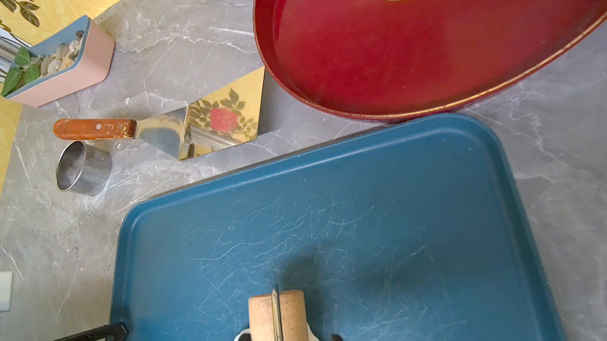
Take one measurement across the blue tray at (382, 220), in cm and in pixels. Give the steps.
Actual size: about 38.2 cm
Edge pixels: (115, 275), (543, 275)
Apparent size = 543 - 115 = 428 px
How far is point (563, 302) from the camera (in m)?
0.158
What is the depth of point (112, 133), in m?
0.339
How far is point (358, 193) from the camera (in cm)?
22.0
